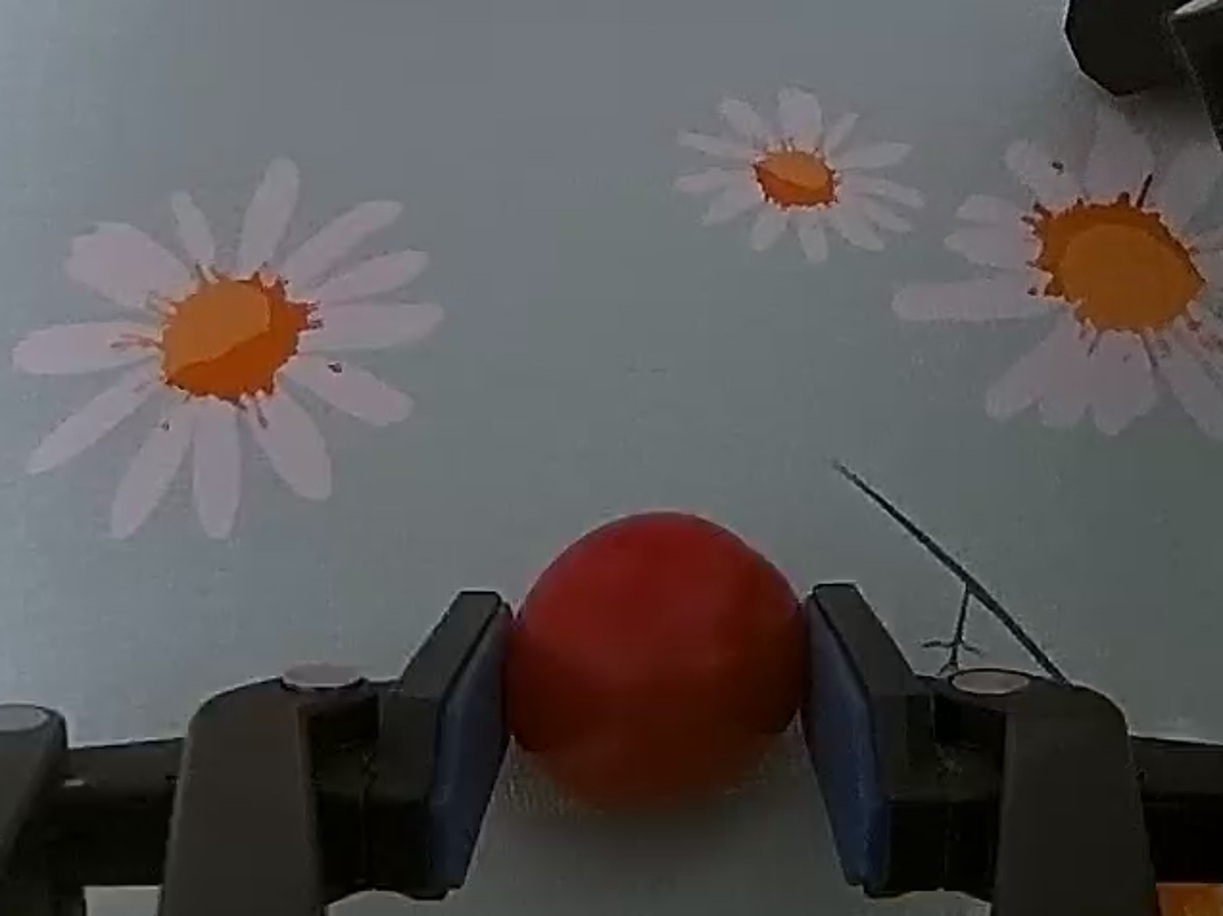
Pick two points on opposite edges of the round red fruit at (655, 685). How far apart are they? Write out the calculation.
Actual size ≈ 3.1 cm
Edge pixels: (655, 513), (655, 811)
Size in pixels = 811 - 513 = 298 px
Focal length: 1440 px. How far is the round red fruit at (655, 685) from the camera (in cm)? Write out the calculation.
Distance = focal length · actual size / size in pixels = 1440 · 3.1 / 298 = 15.0 cm
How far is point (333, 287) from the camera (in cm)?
21.2
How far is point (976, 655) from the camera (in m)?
0.174
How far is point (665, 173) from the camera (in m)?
0.226
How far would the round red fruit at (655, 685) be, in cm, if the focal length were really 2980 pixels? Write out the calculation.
Distance = focal length · actual size / size in pixels = 2980 · 3.1 / 298 = 31.0 cm
